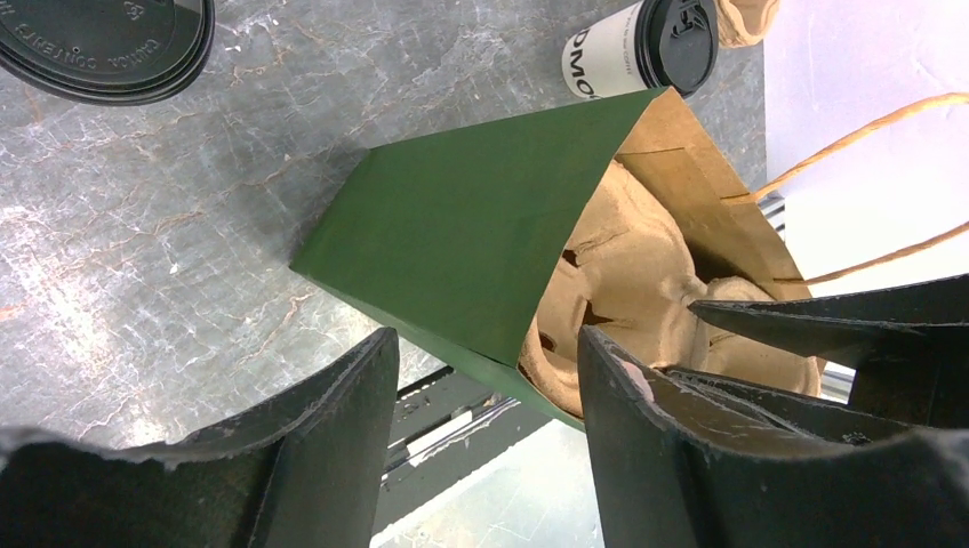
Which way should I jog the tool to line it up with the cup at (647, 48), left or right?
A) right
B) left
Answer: A)
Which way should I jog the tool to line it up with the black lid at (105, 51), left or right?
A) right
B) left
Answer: B)
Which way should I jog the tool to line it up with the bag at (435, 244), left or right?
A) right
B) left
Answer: B)
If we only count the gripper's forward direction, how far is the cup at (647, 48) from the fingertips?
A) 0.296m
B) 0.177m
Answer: A)
